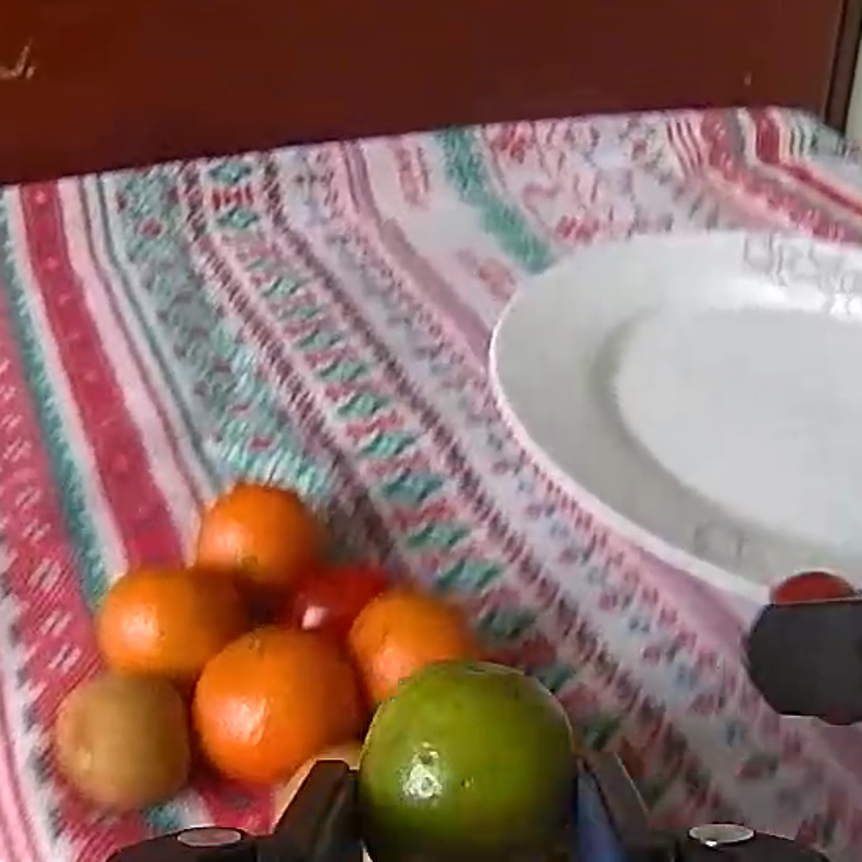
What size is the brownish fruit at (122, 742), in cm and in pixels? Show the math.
Physical size ≈ 2.7 cm
Endpoints: (122, 672), (122, 814)
Size in the image = 814 - 672 = 142 px
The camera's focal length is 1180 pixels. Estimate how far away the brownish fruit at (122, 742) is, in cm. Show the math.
Depth = focal length · physical size / size in the image = 1180 · 2.7 / 142 = 22.4 cm
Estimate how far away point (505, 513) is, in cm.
29.6
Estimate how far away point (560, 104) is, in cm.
47.0
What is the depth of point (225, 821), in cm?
21.8
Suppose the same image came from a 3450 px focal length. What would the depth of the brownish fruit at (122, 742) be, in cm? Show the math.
Depth = focal length · physical size / size in the image = 3450 · 2.7 / 142 = 65.6 cm
